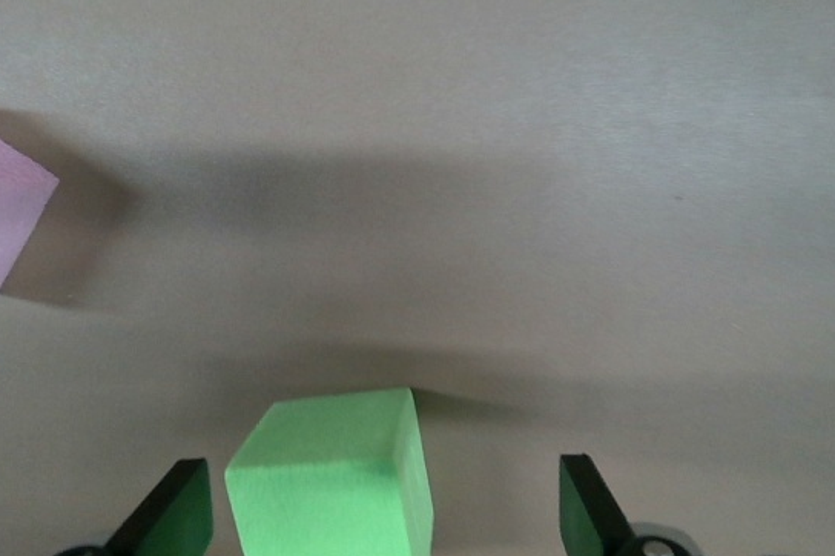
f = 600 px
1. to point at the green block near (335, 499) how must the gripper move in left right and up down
Left: 16 millimetres, down: 15 millimetres.
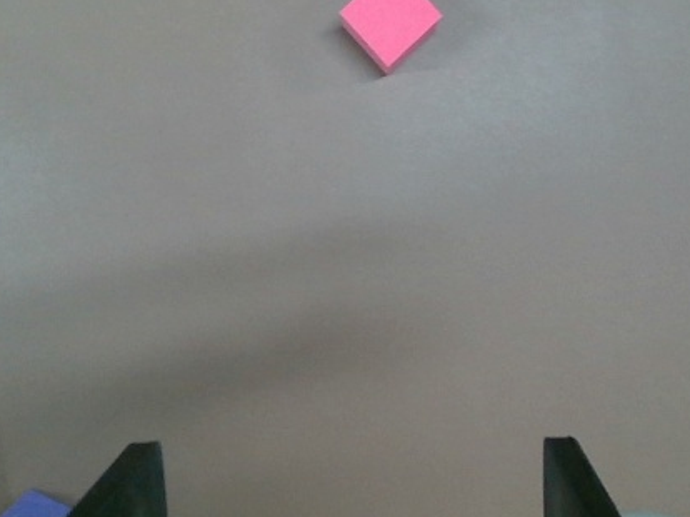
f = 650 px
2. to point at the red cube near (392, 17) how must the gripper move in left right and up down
Right: 9 millimetres, up: 169 millimetres.
